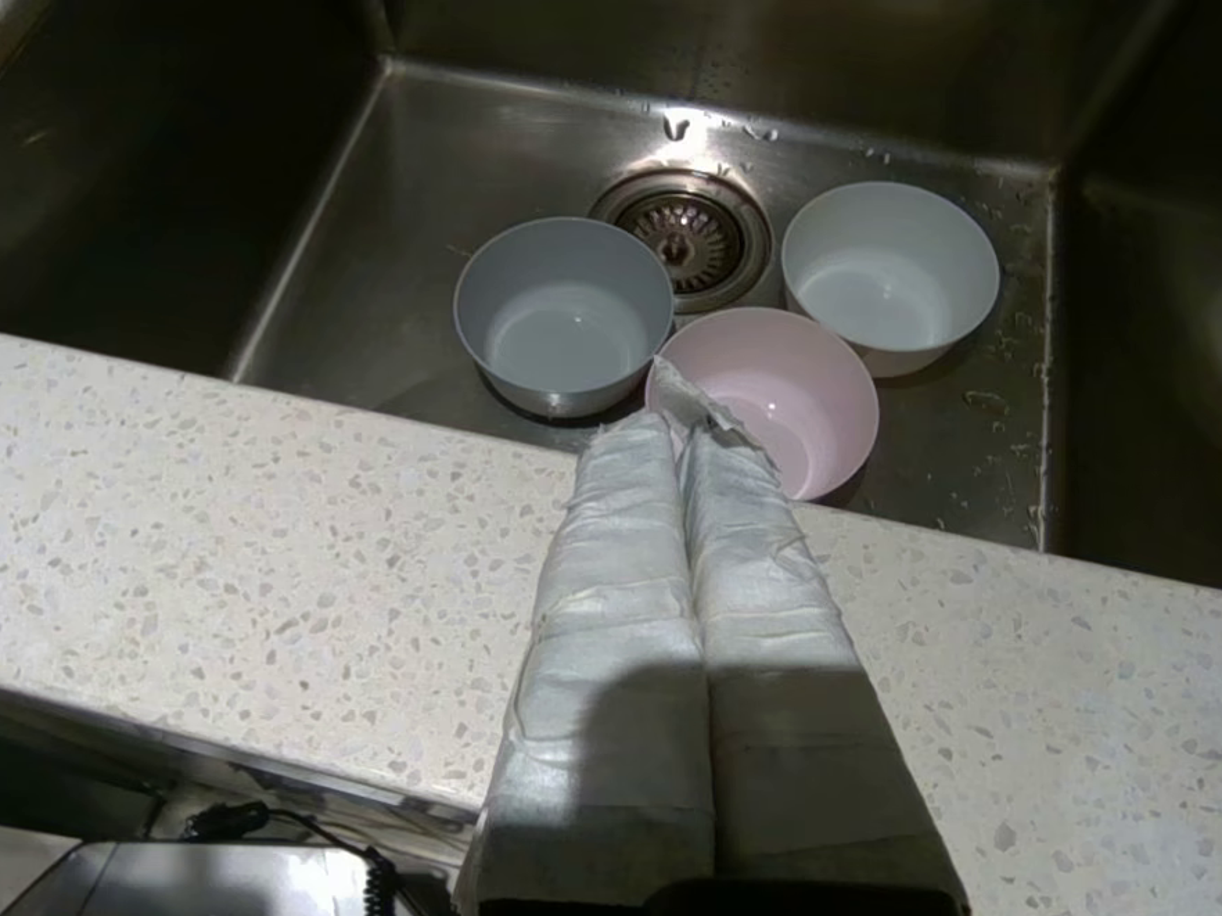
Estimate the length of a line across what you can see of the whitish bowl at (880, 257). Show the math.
Real size ≈ 12.0 cm
Edges: (814, 198), (967, 336)
Apparent size = √((967 - 814)² + (336 - 198)²) = 206 px
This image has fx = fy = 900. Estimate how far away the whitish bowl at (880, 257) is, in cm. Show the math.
Distance = focal length · real size / apparent size = 900 · 12.0 / 206 = 52.4 cm
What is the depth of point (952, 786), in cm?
20.4
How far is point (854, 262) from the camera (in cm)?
53.8
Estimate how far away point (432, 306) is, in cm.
53.4
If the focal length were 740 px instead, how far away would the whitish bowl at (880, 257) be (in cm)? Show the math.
Distance = focal length · real size / apparent size = 740 · 12.0 / 206 = 43.1 cm
